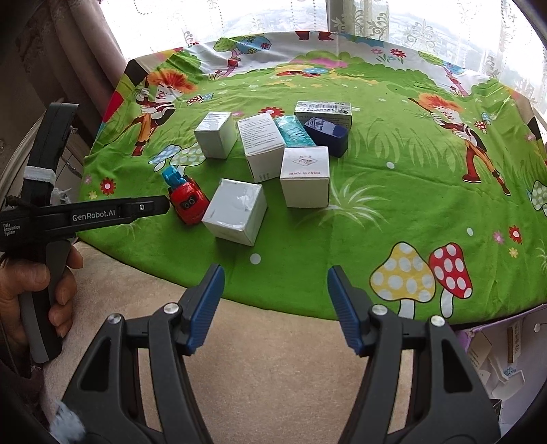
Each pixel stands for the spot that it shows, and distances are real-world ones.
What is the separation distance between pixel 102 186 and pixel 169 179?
0.628 ft

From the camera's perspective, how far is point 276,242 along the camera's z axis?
0.183 metres

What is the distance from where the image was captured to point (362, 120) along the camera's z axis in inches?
10.25

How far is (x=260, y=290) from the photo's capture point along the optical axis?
162mm

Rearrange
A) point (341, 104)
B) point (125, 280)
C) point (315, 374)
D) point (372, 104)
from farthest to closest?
point (372, 104)
point (341, 104)
point (125, 280)
point (315, 374)

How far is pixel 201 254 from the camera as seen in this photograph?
185mm

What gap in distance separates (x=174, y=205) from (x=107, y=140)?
0.924 feet

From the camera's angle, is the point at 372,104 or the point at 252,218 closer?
the point at 252,218

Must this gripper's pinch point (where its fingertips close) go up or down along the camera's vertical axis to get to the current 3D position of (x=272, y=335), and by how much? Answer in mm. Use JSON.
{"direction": "down", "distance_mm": 54}

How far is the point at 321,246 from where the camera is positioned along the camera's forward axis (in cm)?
17.5

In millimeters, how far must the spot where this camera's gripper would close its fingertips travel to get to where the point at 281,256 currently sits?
46

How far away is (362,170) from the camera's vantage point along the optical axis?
8.34 inches

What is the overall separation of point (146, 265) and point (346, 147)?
25.4cm

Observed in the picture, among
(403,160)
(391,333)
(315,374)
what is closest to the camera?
(391,333)

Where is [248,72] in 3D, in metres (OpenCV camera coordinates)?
(-0.067, -0.329, 0.414)

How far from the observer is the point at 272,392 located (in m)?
0.108

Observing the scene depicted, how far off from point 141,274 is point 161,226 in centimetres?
5.9

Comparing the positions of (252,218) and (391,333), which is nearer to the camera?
(391,333)

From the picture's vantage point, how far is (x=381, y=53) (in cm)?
37.9

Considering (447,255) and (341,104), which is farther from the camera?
(341,104)

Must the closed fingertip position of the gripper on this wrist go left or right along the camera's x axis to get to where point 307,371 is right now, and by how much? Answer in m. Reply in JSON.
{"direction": "right", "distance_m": 0.020}

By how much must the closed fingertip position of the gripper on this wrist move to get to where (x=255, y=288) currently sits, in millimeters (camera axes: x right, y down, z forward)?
(-18, 25, 34)

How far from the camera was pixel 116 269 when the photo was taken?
18.2 centimetres

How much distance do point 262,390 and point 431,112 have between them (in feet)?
1.474

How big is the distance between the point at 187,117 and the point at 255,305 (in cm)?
33.5

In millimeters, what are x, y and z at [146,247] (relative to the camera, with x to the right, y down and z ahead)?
(-141, 38, 195)

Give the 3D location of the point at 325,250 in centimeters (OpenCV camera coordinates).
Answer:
(4.1, 3.2, 17.2)
